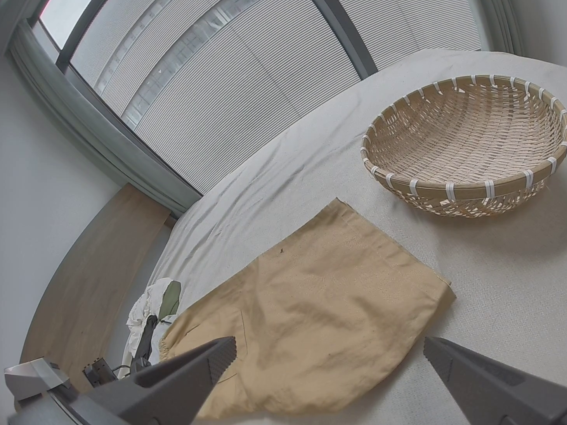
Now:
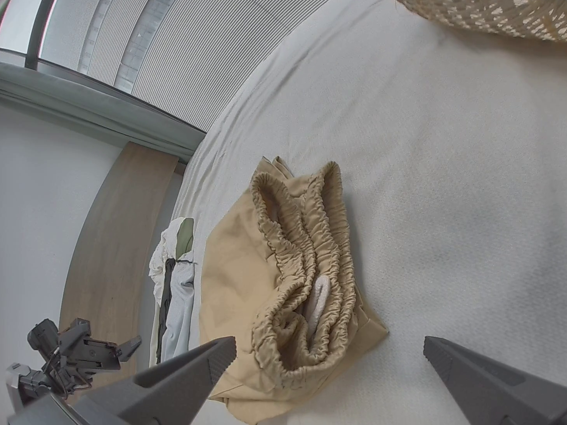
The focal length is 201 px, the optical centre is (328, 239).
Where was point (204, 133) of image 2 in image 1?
[200, 195]
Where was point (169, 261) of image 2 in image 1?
[151, 317]
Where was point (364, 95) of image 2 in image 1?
[338, 238]
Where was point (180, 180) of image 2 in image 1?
[168, 233]
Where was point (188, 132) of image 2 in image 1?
[184, 190]
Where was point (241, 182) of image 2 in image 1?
[235, 270]
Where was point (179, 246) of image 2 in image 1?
[164, 306]
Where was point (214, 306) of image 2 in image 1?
hidden
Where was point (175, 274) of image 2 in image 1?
[157, 332]
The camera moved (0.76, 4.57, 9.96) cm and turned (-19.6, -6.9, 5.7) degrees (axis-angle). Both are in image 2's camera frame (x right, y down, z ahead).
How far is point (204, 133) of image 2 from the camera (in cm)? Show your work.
Match in image 1: (200, 195)
Lens distortion: too large to triangulate
Estimated depth: about 114.1 cm
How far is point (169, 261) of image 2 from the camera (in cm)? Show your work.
Match in image 1: (151, 317)
Lens distortion: too large to triangulate
Estimated depth: about 51.7 cm
